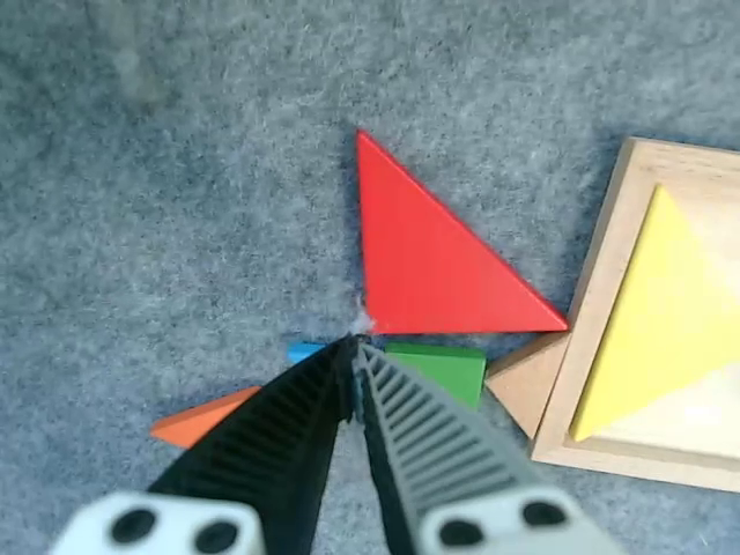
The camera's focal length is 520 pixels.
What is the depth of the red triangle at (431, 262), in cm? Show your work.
Actual size ≈ 4.5 cm
Edge pixels: (373, 325), (466, 225)
Size in pixels = √((466 − 373)² + (325 − 225)²) = 137 px
Depth = focal length × actual size / size in pixels = 520 × 4.5 / 137 = 17.1 cm
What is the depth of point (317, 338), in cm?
18.8
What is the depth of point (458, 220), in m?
0.161
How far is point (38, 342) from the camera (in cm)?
19.7
